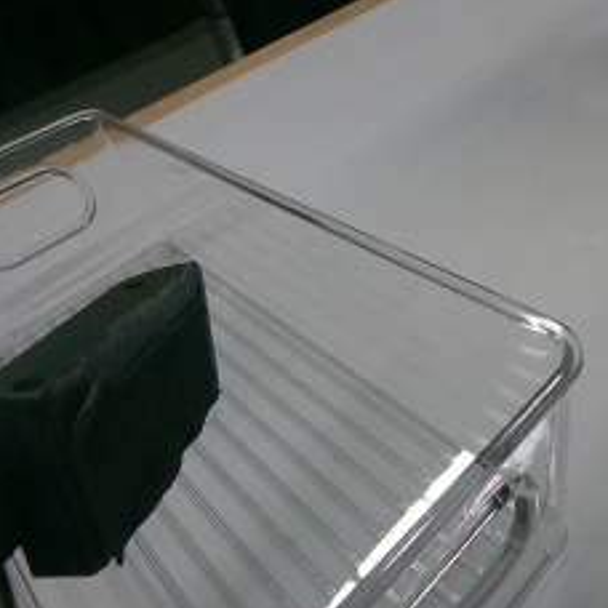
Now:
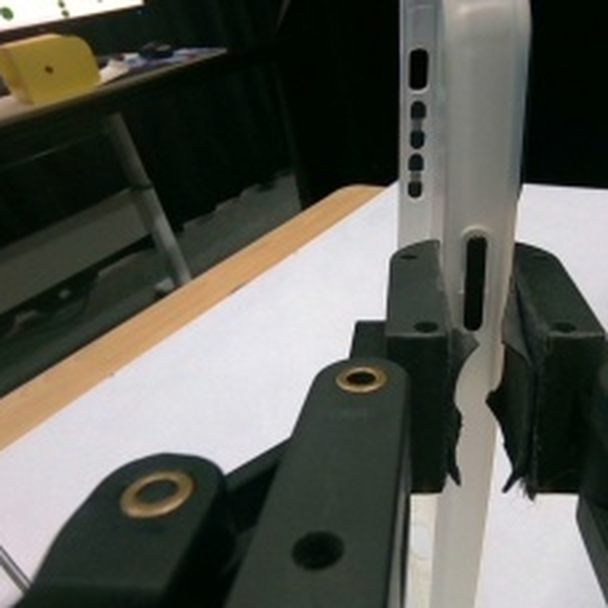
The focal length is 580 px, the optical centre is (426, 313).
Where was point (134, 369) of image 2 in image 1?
[219, 93]
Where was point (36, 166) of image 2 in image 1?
out of view
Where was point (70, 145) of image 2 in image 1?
out of view
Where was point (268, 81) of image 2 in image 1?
out of view
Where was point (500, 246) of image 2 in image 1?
moved
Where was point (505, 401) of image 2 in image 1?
on the gripper
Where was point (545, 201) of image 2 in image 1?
out of view
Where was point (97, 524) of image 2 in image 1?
on the gripper
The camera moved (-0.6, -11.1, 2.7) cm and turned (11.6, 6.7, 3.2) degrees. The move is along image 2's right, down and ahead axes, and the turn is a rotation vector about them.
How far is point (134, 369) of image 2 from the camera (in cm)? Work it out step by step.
Same point in image 1: (219, 93)
Lens distortion: small
Without the rotation = (219, 93) rotated by (-11.6, -6.7, -3.2) degrees = (143, 225)
Disparity in y = 225 − 369 = -144 px
Pixels from centre = 225 − 313 = -88 px
Depth = (focal length × move down − pixels from centre × move ahead) / disparity = (580 × (-11.1) − (-88) × 2.7) / (-144) = (-6438 − (-237.6)) / (-144) = -6200.4 / (-144) = 43.1 cm
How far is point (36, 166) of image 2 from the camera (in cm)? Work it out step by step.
Same point in image 1: out of view, so can't triangulate
Depth by eye ≈ 155.9 cm
